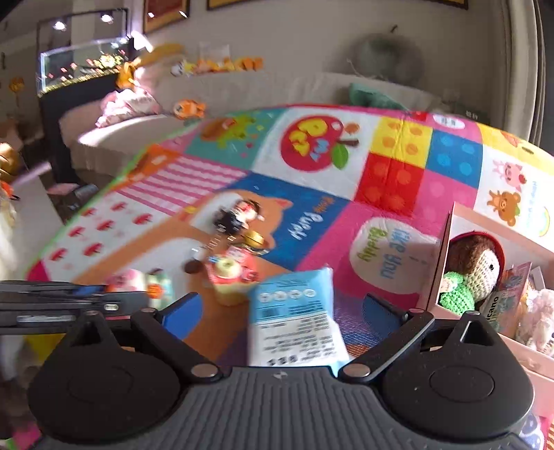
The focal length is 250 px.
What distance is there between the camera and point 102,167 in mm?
1152

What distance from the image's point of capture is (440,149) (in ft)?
1.173

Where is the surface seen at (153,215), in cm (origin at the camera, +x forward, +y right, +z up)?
(34.9, -18.9, 2.7)

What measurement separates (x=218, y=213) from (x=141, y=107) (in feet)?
5.589

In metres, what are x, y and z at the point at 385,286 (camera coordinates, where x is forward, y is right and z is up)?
(0.249, 0.109, -0.055)

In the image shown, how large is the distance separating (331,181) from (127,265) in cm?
33.4

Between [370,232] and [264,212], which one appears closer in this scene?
[370,232]

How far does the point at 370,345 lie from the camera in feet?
0.633

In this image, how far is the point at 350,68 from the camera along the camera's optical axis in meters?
1.025

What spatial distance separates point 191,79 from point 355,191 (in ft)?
4.912

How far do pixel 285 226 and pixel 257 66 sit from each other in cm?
135.0

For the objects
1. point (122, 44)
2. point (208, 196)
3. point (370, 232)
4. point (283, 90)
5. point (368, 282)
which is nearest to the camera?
point (368, 282)

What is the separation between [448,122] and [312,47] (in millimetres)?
1047

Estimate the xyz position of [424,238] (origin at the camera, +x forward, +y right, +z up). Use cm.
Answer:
(32.1, 20.1, -0.7)

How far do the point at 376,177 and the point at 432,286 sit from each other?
0.846ft

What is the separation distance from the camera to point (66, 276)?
0.232 metres

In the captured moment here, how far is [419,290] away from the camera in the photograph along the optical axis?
24.1cm

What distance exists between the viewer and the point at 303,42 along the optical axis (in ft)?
3.625

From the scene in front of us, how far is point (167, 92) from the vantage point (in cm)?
149.4

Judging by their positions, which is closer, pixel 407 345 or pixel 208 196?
pixel 407 345

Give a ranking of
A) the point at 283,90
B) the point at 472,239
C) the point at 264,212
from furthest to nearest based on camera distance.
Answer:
the point at 283,90 > the point at 264,212 > the point at 472,239

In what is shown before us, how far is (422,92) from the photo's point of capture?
2.658 ft
